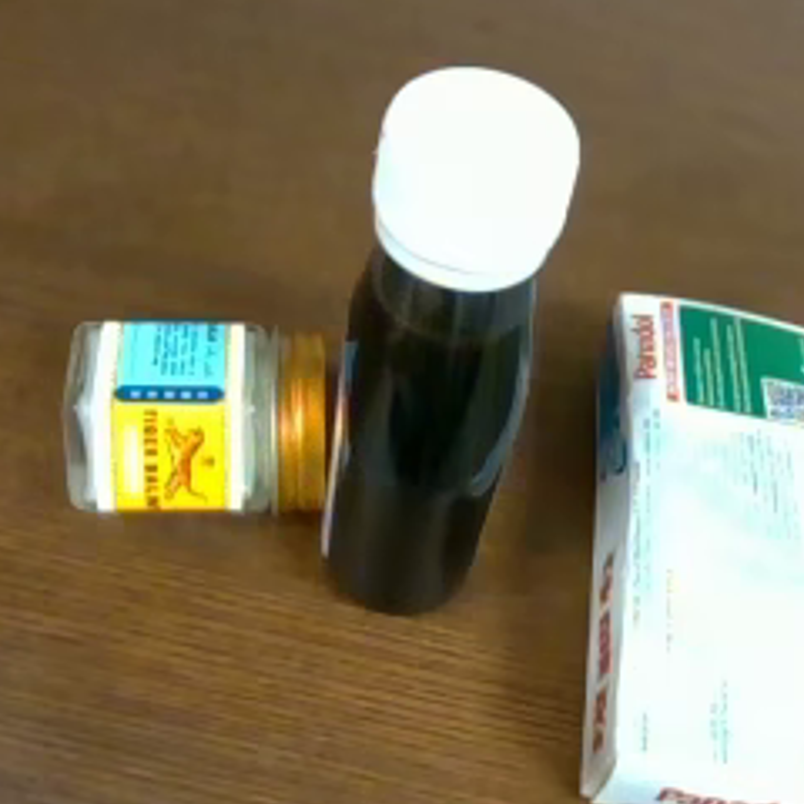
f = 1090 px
the white cap width across:
29 mm
the small yellow-labelled jar located at (192,393) distance from the green label located at (745,356):
129 mm
the white cap/the small yellow-labelled jar closer to camera:
the white cap
